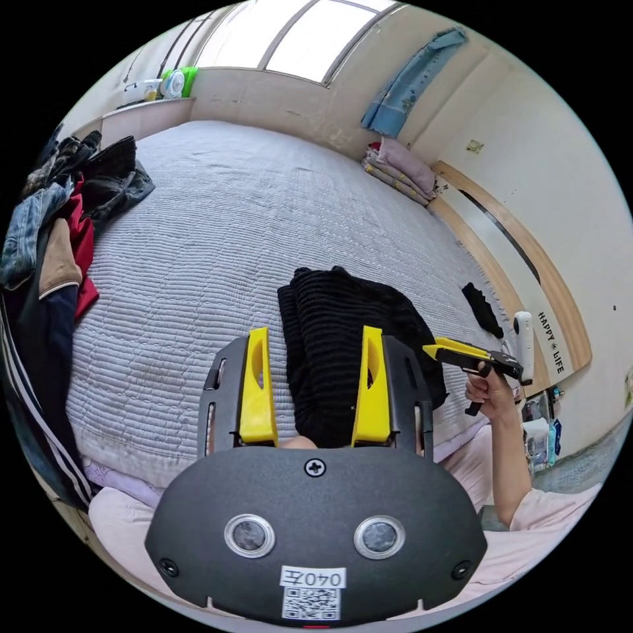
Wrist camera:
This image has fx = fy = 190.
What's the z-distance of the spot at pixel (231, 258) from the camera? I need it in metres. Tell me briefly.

The range from the camera to the spot at pixel (231, 258) is 0.258 metres.

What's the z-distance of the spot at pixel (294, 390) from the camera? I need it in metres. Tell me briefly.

The range from the camera to the spot at pixel (294, 390) is 0.193 metres.

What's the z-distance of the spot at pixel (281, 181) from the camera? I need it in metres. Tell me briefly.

The range from the camera to the spot at pixel (281, 181) is 0.477 metres.

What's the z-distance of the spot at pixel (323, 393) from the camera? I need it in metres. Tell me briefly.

The range from the camera to the spot at pixel (323, 393) is 0.173 metres.

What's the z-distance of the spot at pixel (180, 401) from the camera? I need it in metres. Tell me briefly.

The range from the camera to the spot at pixel (180, 401) is 0.148 metres.

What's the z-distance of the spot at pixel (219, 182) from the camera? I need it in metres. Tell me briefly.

The range from the camera to the spot at pixel (219, 182) is 0.357 metres.

